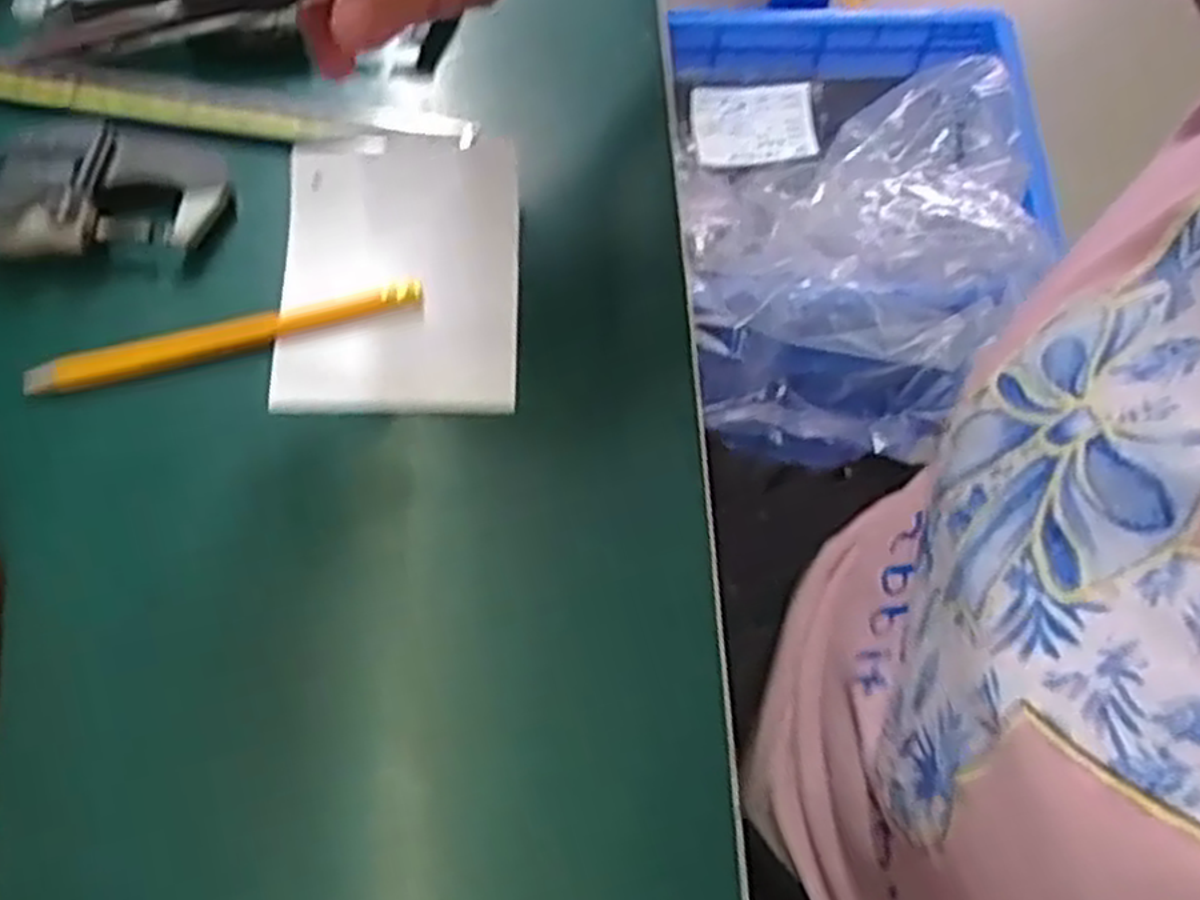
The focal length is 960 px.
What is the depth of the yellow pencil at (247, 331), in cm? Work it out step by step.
Edge pixels: (23, 385), (424, 298)
Real size parallel to the image plane ≈ 15.3 cm
Size in the image = √((424 - 23)² + (385 - 298)²) = 410 px
Distance = focal length × real size / size in the image = 960 × 15.3 / 410 = 35.8 cm
